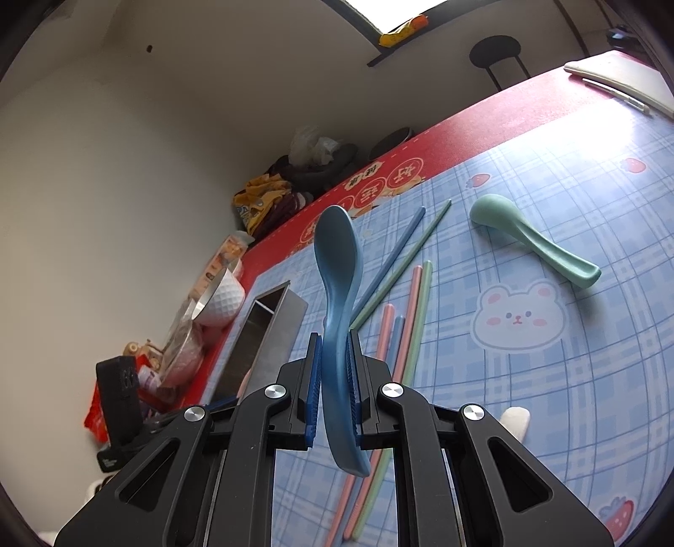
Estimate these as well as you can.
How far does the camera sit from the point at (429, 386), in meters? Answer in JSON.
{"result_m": 0.152}
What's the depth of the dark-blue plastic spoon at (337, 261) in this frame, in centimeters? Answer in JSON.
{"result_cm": 13.8}
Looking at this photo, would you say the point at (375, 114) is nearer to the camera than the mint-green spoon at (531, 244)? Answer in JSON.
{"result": false}
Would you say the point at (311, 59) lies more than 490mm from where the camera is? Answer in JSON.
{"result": true}
